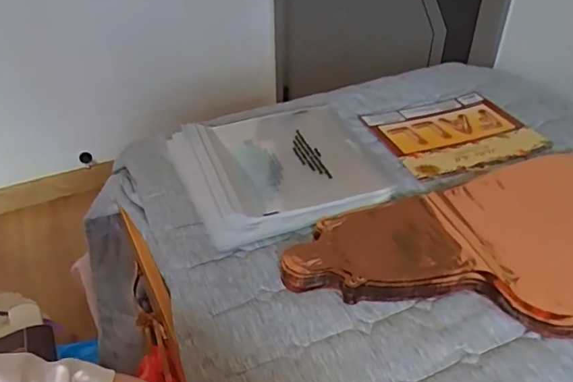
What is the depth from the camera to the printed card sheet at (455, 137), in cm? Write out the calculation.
Edges: (360, 117), (549, 144)
Physical span across the line of sight ≈ 25.8 cm
Span in the image = √((549 − 360)² + (144 − 117)²) = 191 px
Focal length ≈ 510 px
Distance = focal length × physical span / span in the image = 510 × 25.8 / 191 = 68.9 cm
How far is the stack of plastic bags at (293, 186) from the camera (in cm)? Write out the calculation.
Edges: (195, 210), (372, 154)
Physical span across the line of sight ≈ 22.2 cm
Span in the image = √((372 − 195)² + (210 − 154)²) = 186 px
Distance = focal length × physical span / span in the image = 510 × 22.2 / 186 = 60.9 cm
